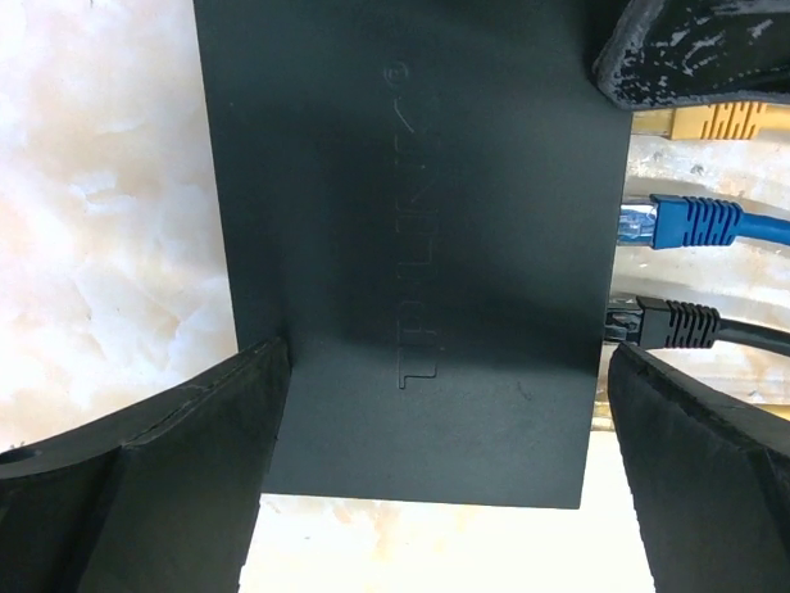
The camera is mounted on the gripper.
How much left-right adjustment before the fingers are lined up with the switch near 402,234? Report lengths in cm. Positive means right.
-1.0
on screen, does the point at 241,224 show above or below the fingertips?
above
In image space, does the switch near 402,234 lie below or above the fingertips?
above
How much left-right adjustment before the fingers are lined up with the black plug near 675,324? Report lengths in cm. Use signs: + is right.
6.4
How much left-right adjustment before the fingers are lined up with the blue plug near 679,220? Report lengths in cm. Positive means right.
6.1
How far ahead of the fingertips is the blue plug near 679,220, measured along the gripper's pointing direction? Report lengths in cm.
2.3
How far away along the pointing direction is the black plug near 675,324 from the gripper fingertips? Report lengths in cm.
0.9
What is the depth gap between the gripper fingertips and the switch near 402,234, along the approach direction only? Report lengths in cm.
1.7
